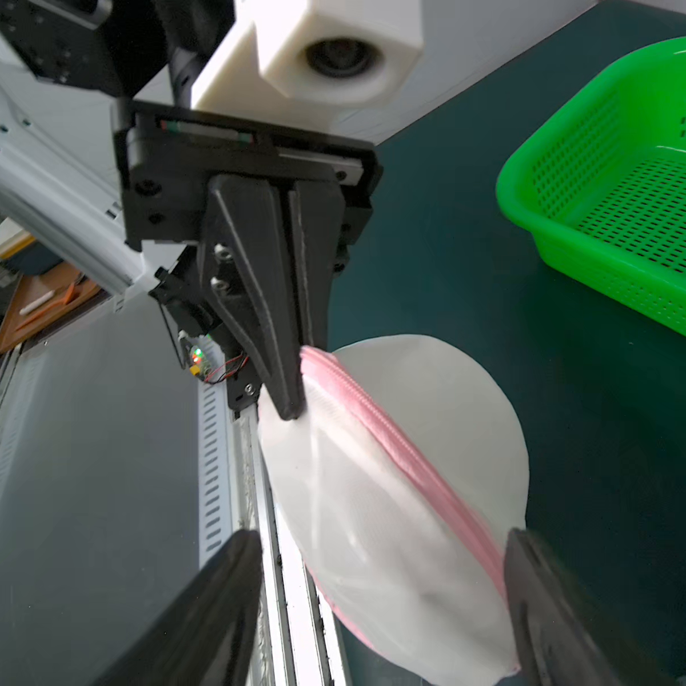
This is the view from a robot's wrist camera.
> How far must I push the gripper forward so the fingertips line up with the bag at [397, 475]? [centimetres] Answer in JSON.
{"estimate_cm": 1.6}
